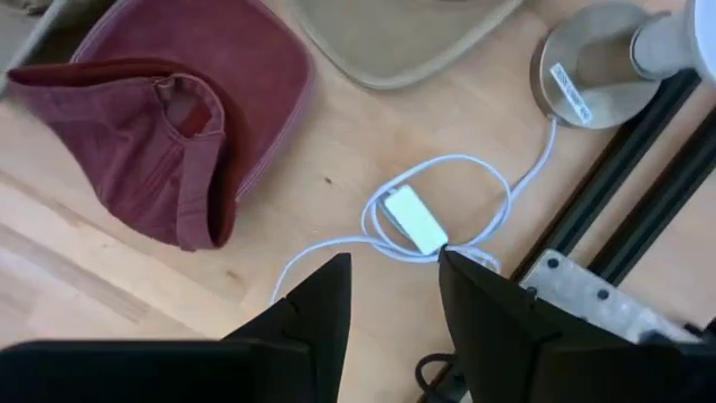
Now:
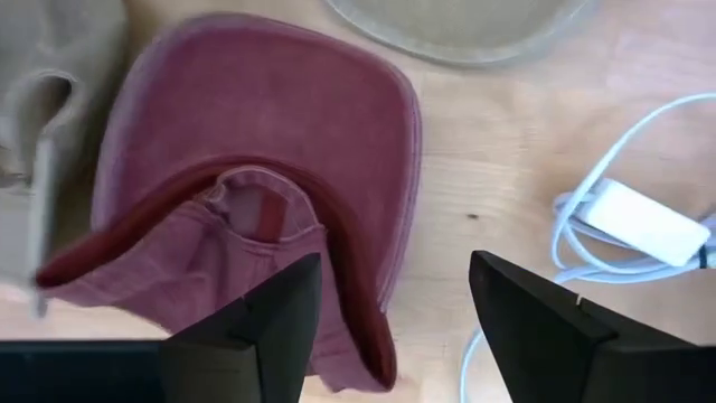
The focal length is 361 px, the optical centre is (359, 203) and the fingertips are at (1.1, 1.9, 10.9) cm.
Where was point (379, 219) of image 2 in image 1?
[262, 145]
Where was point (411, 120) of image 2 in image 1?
[304, 91]
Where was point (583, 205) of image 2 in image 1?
[388, 194]
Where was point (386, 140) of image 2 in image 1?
[287, 98]
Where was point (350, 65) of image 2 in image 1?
[289, 47]
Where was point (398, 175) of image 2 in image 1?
[284, 119]
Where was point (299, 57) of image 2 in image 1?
[262, 29]
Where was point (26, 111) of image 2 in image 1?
out of view
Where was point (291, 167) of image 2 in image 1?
[224, 91]
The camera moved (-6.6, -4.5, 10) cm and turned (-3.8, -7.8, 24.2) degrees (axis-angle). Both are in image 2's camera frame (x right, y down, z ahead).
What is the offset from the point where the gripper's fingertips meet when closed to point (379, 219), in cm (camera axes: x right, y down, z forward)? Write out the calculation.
Match in image 1: (262, 145)
Lens distortion: small
With the camera's turn undone = (262, 145) rotated by (3.8, 7.8, -24.2) degrees = (291, 157)
Parallax in x = 291 − 379 = -88 px
Pixels from centre = 291 − 359 = -68 px
Depth = (focal length × move right − pixels from centre × move ahead) / parallax = (361 × (-6.6) − (-68) × 10) / (-88) = (-2382.6 − (-680)) / (-88) = -1702.6 / (-88) = 19.3 cm
Right of the camera = (x − centre x) × depth / focal length = (379 − 359) × 19.3 / 361 = 1.1 cm
Down from the camera = (y − centre y) × depth / focal length = (219 − 203) × 19.3 / 361 = 0.9 cm
Offset = (right, down, depth) − fingertips = (1.1, 0.9, 19.3) − (1.1, 1.9, 10.9) = (0.0, -1.0, 8.4) cm
If I closed now, would that point be between the fingertips? no
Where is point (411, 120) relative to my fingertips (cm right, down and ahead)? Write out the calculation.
Match in image 1: (304, 91)
Lens distortion: small
With the camera's turn undone = (304, 91) rotated by (3.8, 7.8, -24.2) degrees = (306, 90)
Parallax in x = 306 − 411 = -105 px
Pixels from centre = 306 − 359 = -53 px
Depth = (focal length × move right − pixels from centre × move ahead) / parallax = (361 × (-6.6) − (-53) × 10) / (-105) = (-2382.6 − (-530)) / (-105) = -1852.6 / (-105) = 17.6 cm
Right of the camera = (x − centre x) × depth / focal length = (411 − 359) × 17.6 / 361 = 2.5 cm
Down from the camera = (y − centre y) × depth / focal length = (120 − 203) × 17.6 / 361 = -4.0 cm
Offset = (right, down, depth) − fingertips = (2.5, -4.0, 17.6) − (1.1, 1.9, 10.9) = (1.4, -5.9, 6.7) cm
If I closed now, would that point be between the fingertips? no
